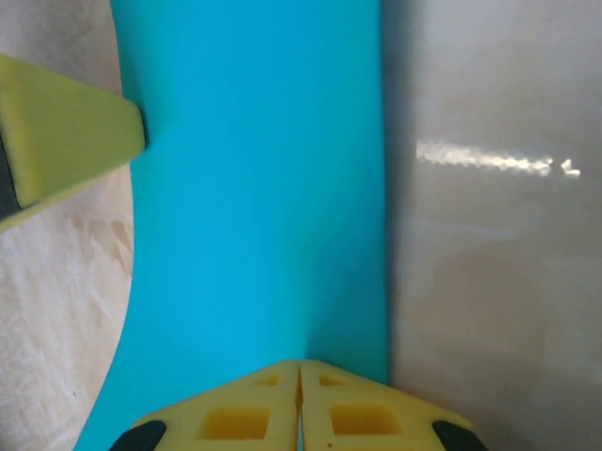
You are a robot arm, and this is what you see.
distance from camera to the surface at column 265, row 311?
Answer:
9.7 centimeters.
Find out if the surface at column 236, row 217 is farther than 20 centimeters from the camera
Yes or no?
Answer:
No.
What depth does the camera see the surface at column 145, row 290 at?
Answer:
13.4 centimeters.
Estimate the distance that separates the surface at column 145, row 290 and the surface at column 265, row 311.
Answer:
5.8 centimeters.
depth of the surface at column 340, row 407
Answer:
6.9 centimeters.
